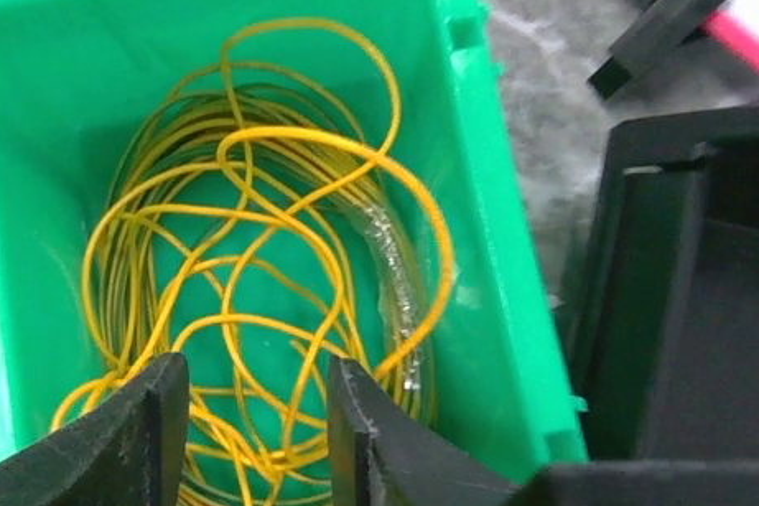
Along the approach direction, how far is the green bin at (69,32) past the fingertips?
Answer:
2.9 inches
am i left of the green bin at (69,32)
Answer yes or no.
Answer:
no
